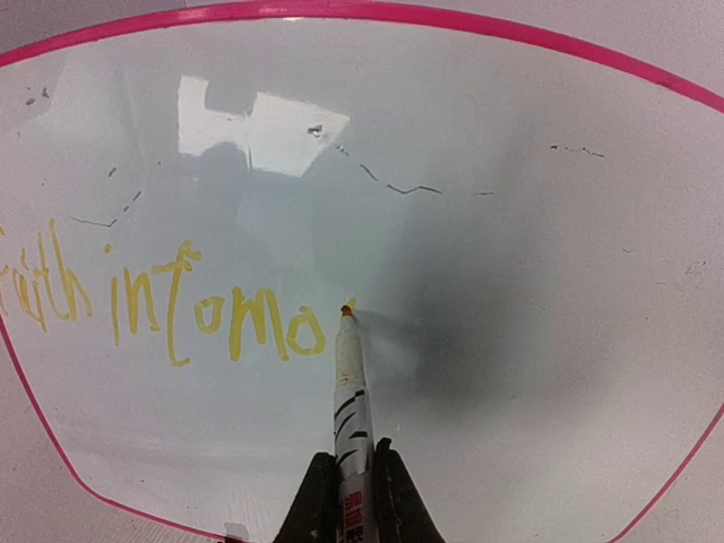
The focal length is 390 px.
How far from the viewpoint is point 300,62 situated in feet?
0.329

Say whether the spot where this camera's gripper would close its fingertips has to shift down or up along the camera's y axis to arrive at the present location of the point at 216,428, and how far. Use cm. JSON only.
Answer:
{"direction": "down", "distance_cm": 2.1}

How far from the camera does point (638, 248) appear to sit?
116 millimetres

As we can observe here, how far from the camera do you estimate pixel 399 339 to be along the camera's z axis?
138mm

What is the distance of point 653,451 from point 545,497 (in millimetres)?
70

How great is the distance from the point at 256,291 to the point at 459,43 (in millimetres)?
104

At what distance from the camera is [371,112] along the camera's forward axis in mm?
106

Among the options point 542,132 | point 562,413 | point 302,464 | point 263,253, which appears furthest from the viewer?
point 302,464

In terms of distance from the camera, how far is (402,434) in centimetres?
15.9

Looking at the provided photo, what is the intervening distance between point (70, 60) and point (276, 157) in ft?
0.294

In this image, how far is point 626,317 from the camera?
12.8 centimetres

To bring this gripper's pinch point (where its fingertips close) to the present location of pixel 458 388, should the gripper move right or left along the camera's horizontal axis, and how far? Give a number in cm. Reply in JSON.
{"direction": "right", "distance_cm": 3.9}

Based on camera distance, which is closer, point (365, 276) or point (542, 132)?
point (542, 132)

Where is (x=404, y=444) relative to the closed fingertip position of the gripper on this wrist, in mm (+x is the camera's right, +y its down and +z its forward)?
(20, 24, 68)

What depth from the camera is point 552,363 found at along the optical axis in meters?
0.138

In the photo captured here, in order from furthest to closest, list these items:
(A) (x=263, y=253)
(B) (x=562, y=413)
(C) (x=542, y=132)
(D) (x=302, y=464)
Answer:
(D) (x=302, y=464), (B) (x=562, y=413), (A) (x=263, y=253), (C) (x=542, y=132)

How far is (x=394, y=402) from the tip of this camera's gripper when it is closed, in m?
0.059

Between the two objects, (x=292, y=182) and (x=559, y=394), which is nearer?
(x=292, y=182)

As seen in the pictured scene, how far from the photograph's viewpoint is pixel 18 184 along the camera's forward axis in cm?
12.2

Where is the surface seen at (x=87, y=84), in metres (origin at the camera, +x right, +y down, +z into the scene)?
(-0.093, -0.067, 0.104)

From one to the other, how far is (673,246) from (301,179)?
0.457ft

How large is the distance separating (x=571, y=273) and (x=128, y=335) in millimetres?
178

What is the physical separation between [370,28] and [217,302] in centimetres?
10.5

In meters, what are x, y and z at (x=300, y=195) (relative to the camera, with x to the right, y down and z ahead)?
(-0.016, -0.025, 0.118)

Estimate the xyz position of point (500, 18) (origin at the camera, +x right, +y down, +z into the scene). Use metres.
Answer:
(0.042, -0.073, 0.090)

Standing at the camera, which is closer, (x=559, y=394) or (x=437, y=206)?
(x=437, y=206)

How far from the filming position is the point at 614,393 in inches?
5.68
